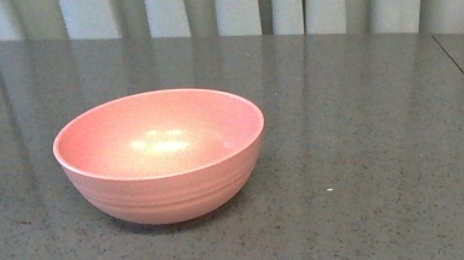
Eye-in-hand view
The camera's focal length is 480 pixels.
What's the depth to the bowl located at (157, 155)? From the viewpoint of this photo, the bowl located at (157, 155) is 0.386 metres away.
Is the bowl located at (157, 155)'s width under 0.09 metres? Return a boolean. False
